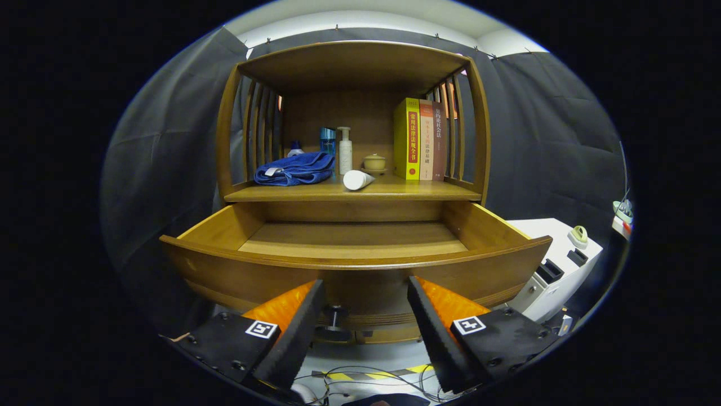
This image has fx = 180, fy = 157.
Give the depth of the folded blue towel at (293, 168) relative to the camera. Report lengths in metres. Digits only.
0.382
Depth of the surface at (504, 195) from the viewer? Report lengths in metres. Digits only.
0.936
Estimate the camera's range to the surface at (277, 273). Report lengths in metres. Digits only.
0.138
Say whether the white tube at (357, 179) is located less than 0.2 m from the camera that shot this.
no
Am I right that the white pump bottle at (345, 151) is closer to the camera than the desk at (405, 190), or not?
no
